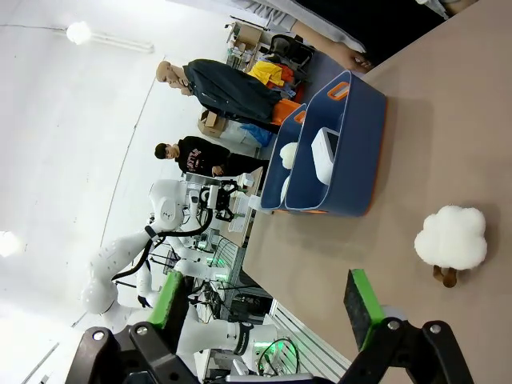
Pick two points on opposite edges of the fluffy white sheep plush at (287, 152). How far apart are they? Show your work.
True size ~ 6.3 cm
Opposite edges: (284, 167), (290, 143)
Size in pixels = sqrt((290 - 284)**2 + (167 - 143)**2) = 25 px
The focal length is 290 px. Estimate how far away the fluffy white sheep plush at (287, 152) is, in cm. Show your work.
Distance from the camera = focal length * true size / size in pixels = 290 * 6.3 / 25 = 73.1 cm
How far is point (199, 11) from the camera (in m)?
3.415
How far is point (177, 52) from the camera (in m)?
4.076
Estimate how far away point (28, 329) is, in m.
2.901
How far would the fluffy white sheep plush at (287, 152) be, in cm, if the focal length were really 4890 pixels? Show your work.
Distance from the camera = focal length * true size / size in pixels = 4890 * 6.3 / 25 = 1232.3 cm
